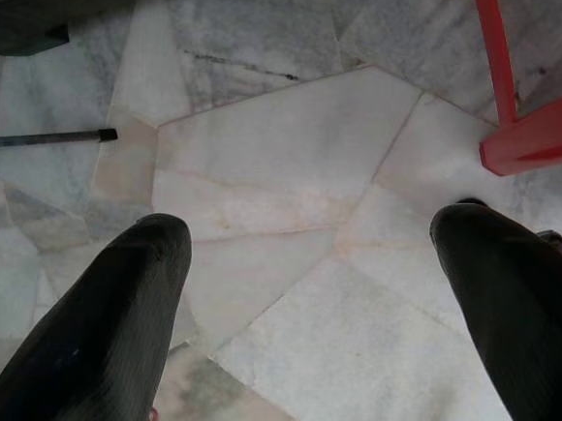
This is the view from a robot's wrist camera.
<question>Camera distance of the thin dark rod at (x=35, y=138)? Answer in a sentence.</question>
<answer>The image puts the thin dark rod at (x=35, y=138) at a depth of 27.5 inches.</answer>
<question>Camera distance of point (x=21, y=270)? Answer in a sentence.</question>
<answer>The image puts point (x=21, y=270) at a depth of 35.2 inches.</answer>
<question>Camera distance of point (x=275, y=344)? Answer in a sentence.</question>
<answer>The image puts point (x=275, y=344) at a depth of 28.3 inches.</answer>
<question>Camera distance of point (x=179, y=180)? Answer in a sentence.</question>
<answer>The image puts point (x=179, y=180) at a depth of 29.0 inches.</answer>
<question>Camera distance of point (x=268, y=82)? Answer in a sentence.</question>
<answer>The image puts point (x=268, y=82) at a depth of 26.1 inches.</answer>
